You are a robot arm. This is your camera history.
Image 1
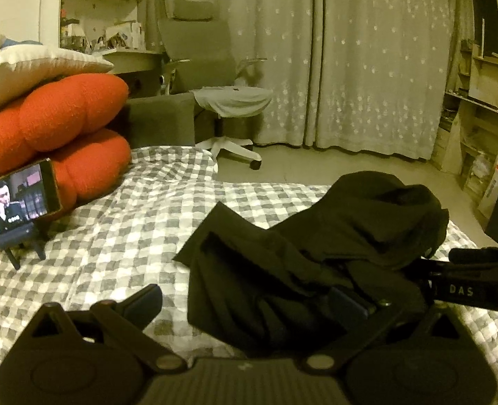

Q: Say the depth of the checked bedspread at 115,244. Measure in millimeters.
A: Roughly 302 millimetres from the viewpoint.
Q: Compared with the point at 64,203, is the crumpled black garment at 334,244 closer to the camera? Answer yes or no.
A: yes
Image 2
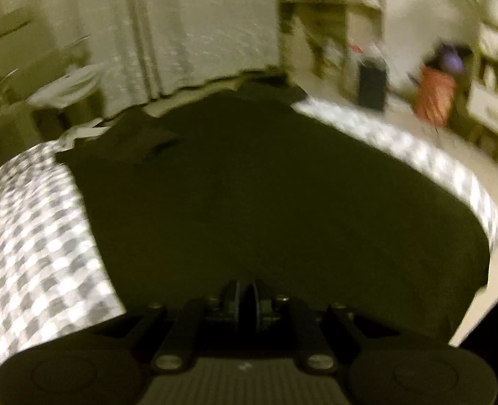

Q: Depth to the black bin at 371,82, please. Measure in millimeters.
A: Its depth is about 1292 millimetres.
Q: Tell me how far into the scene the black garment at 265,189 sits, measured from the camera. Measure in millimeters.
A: The black garment at 265,189 sits about 249 millimetres away.
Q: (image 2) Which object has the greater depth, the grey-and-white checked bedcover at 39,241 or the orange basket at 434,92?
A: The orange basket sits farther back.
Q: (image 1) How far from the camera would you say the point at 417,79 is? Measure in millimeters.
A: About 1588 millimetres from the camera.
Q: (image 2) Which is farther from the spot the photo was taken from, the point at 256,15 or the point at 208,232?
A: It would be the point at 256,15.
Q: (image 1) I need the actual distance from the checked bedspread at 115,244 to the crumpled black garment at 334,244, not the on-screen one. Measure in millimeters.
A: approx 265 millimetres
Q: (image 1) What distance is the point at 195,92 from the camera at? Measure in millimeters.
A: Maybe 1283 millimetres.
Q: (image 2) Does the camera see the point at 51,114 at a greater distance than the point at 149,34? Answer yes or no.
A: no
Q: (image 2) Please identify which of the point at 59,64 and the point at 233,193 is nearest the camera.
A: The point at 233,193 is closer to the camera.
